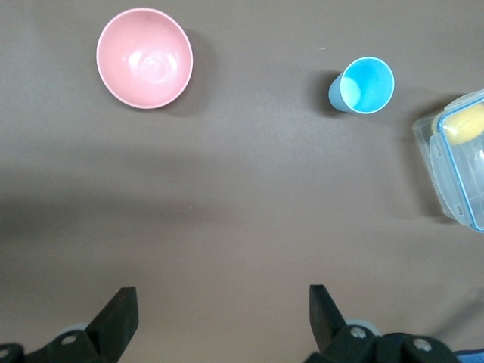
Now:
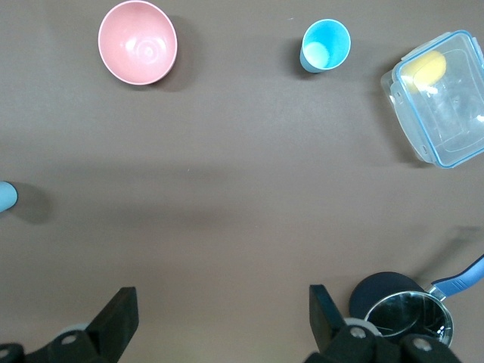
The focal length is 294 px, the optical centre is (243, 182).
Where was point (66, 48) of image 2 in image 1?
[54, 53]
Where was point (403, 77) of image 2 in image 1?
[446, 130]
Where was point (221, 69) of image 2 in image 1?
[239, 96]
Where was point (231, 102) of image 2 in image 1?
[246, 135]
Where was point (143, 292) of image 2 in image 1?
hidden
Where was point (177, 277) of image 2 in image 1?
[165, 327]
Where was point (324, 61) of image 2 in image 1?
[355, 100]
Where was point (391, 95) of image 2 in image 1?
[426, 145]
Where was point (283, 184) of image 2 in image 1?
[296, 231]
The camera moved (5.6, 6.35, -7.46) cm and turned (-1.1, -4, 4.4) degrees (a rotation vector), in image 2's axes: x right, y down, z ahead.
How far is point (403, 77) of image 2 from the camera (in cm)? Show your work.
Same point in image 1: (446, 130)
Lens distortion: small
With the camera's turn undone = (446, 130) rotated by (1.1, 4, -4.4) degrees = (474, 104)
Parallax in x = 474 - 403 = 71 px
Pixels from centre = 474 - 243 = 231 px
Depth = (focal length * move right - pixels from centre * move ahead) / parallax = (294 * 5.6 - 231 * (-7.46)) / 71 = (1646.4 - (-1723.26)) / 71 = 3369.66 / 71 = 47.5 cm
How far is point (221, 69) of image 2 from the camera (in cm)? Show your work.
Same point in image 1: (239, 96)
Lens distortion: small
With the camera's turn undone = (239, 96) rotated by (1.1, 4, -4.4) degrees = (253, 90)
Parallax in x = 253 - 221 = 32 px
Pixels from centre = 253 - 243 = 10 px
Depth = (focal length * move right - pixels from centre * move ahead) / parallax = (294 * 5.6 - 10 * (-7.46)) / 32 = (1646.4 - (-74.6)) / 32 = 1721 / 32 = 53.8 cm
